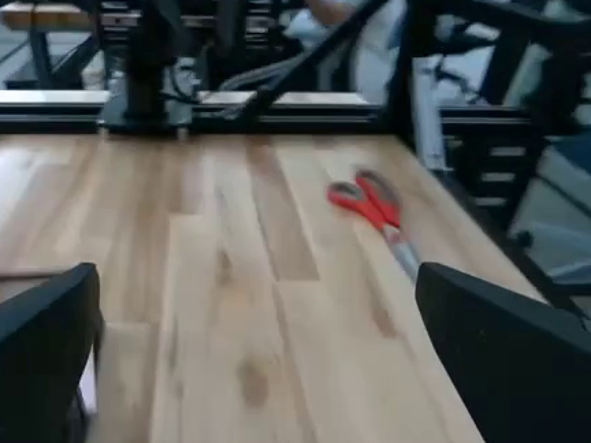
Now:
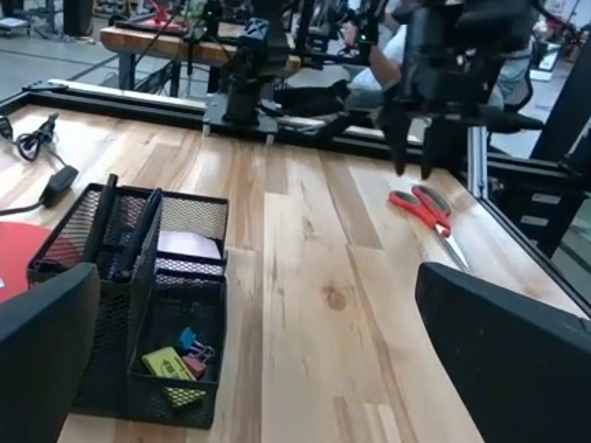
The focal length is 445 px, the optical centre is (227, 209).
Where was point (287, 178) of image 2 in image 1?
[203, 186]
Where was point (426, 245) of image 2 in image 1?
[373, 259]
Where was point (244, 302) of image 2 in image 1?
[124, 428]
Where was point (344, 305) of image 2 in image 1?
[265, 396]
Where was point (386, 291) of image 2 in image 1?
[322, 355]
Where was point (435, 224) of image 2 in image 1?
[383, 224]
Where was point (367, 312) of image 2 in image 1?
[296, 401]
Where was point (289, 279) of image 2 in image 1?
[193, 364]
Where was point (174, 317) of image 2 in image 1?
out of view
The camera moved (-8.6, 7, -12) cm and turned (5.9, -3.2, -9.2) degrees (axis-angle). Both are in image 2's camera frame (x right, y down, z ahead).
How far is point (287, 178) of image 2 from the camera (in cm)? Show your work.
In image 1: (203, 186)
Lens distortion: small
With the camera's turn undone = (203, 186) rotated by (-5.9, 3.2, 9.2) degrees = (228, 230)
Shift in x = 228 - 287 = -59 px
Pixels from centre = 228 - 227 = 1 px
Depth = (focal length * move right - pixels from centre * move ahead) / shift = (445 * (-8.6) - 1 * (-12)) / (-59) = (-3827 - (-12)) / (-59) = -3815 / (-59) = 64.7 cm
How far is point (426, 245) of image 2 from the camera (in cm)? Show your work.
In image 1: (373, 259)
Lens distortion: small
With the camera's turn undone = (373, 259) rotated by (-5.9, 3.2, 9.2) degrees = (390, 333)
Shift in y = 333 - 245 = 88 px
Pixels from centre = 333 - 209 = 124 px
Depth = (focal length * move down - pixels from centre * move ahead) / shift = (445 * 7 - 124 * (-12)) / 88 = (3115 - (-1488)) / 88 = 4603 / 88 = 52.3 cm
